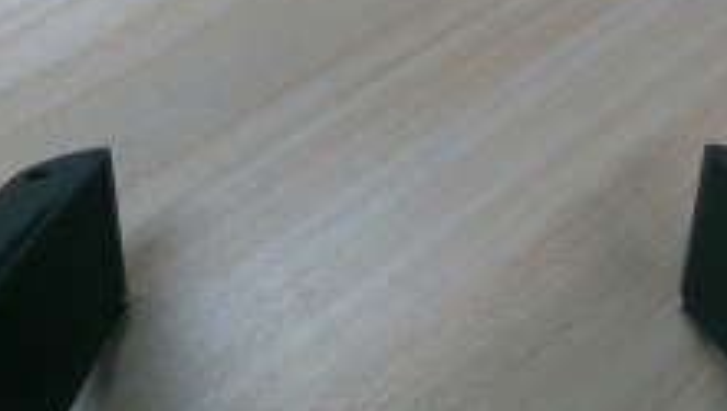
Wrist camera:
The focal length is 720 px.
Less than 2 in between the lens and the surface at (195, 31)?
No

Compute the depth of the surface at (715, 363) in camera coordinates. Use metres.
0.106 m

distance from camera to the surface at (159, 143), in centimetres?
11.8 cm

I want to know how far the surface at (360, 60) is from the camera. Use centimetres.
12.5 cm

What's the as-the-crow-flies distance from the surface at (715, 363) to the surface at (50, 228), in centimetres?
9.1 cm

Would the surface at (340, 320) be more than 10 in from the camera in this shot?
No

